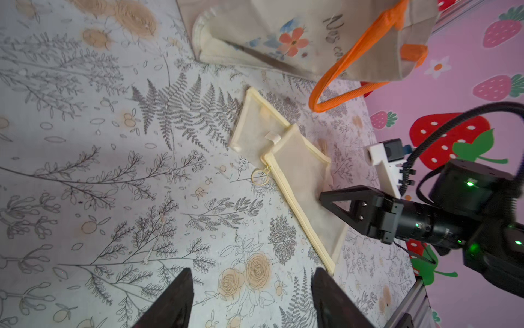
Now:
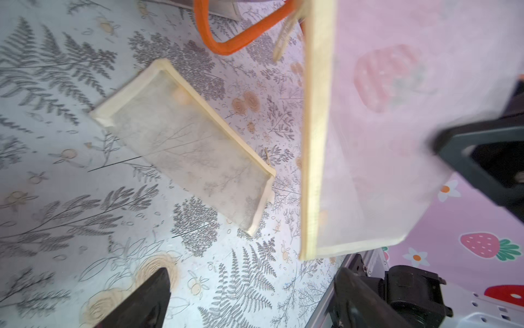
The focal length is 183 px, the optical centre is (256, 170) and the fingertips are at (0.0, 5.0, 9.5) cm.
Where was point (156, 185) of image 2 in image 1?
[262, 200]
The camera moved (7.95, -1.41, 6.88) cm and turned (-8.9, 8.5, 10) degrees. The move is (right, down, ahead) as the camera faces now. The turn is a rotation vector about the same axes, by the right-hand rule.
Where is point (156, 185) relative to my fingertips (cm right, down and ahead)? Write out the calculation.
Same point in image 1: (262, 200)
Lens distortion: small
With the camera's turn undone = (262, 200) rotated by (8.9, -8.5, -10) degrees = (238, 172)
Shift in x = 238 - 156 = 82 px
Pixels from centre = 238 - 256 = -18 px
Depth = (focal length * move right - pixels from centre * move ahead) / shift = (183 * 7.95 - (-18) * 6.88) / 82 = (1454.85 - (-123.84)) / 82 = 1578.69 / 82 = 19.3 cm
Right of the camera: about -10.4 cm
Down from the camera: about 1.5 cm
Offset = (right, down, depth) - fingertips = (-10.4, 1.5, 19.3) - (0.0, 5.0, 9.5) = (-10.4, -3.5, 9.8) cm
Would the fingertips close on that exact spot? no
